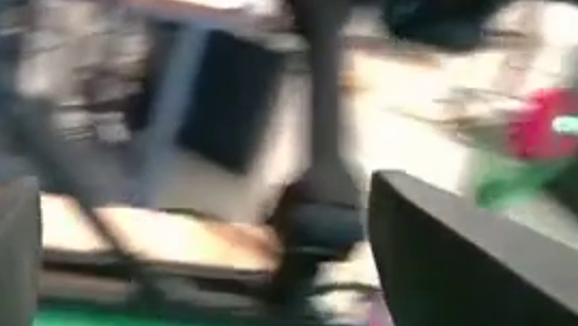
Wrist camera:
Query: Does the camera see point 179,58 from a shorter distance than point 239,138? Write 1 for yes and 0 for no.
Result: 1
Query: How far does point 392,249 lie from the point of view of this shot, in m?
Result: 0.105 m.
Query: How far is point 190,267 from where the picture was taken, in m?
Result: 0.718 m.
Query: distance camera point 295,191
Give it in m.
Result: 0.656 m.
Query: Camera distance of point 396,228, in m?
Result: 0.098 m.
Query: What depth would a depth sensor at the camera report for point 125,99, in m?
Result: 2.577 m.
